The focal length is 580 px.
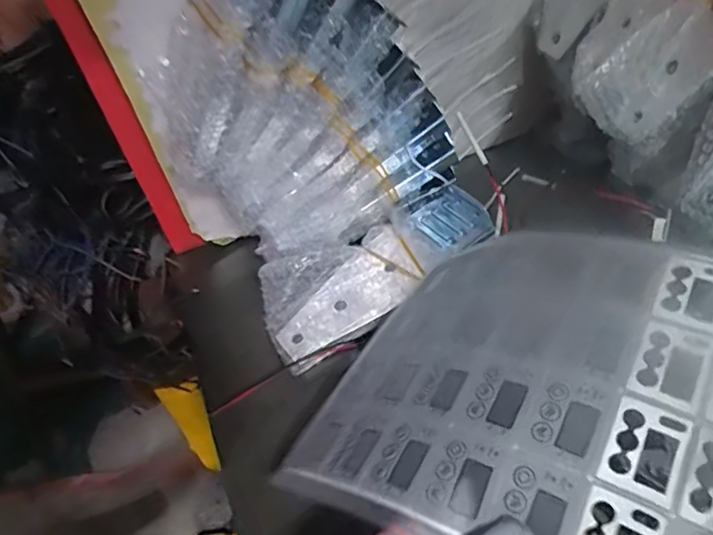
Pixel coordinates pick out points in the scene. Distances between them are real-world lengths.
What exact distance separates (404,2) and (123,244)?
0.31 meters

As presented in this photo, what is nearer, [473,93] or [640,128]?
[640,128]

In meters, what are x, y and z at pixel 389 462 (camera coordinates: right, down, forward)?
(0.015, 0.091, 0.274)

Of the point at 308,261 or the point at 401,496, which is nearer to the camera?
the point at 401,496

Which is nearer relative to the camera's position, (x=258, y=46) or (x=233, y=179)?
(x=258, y=46)

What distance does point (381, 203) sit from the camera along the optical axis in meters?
0.46

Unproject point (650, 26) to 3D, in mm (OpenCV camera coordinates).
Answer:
(184, -151, 356)

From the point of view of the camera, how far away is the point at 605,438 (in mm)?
239

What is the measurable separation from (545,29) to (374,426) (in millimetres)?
349

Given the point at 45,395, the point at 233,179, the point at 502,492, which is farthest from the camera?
the point at 45,395

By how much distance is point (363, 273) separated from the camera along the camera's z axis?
43.2cm

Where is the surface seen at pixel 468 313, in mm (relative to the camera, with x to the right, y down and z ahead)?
(61, 25, 316)

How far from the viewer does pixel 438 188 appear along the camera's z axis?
1.581 ft

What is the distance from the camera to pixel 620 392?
0.819 feet

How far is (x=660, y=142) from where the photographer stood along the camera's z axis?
0.37 m

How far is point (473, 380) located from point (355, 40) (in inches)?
8.88

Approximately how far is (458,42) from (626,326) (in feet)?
0.94

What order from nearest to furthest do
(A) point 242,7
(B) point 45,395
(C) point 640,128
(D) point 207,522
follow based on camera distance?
(A) point 242,7 → (C) point 640,128 → (D) point 207,522 → (B) point 45,395

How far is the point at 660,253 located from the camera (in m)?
0.29

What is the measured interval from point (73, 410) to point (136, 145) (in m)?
1.17

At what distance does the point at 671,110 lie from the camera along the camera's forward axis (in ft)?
1.17

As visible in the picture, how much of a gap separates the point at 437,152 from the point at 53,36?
337 mm

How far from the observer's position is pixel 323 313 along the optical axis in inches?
16.43
